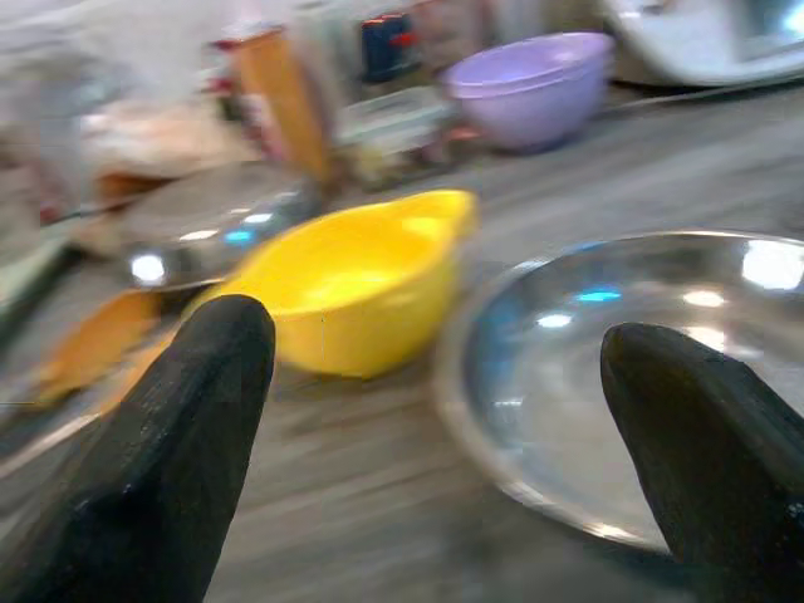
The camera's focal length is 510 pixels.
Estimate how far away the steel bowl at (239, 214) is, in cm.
36.5
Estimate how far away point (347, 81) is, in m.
0.64
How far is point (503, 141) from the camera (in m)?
0.45
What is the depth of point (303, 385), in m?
0.25
